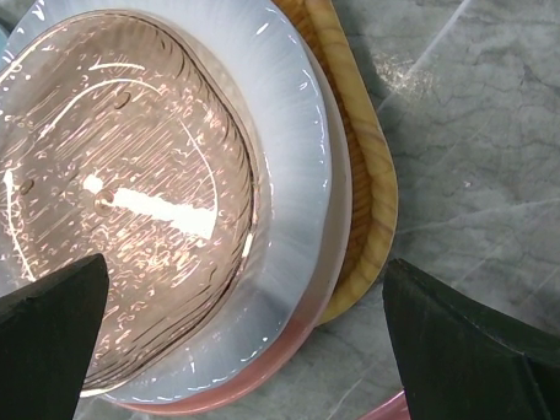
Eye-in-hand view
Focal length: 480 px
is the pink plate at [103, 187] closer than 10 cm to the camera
no
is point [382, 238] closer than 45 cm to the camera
yes
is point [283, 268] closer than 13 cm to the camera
no
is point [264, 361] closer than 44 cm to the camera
yes
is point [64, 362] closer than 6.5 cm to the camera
no
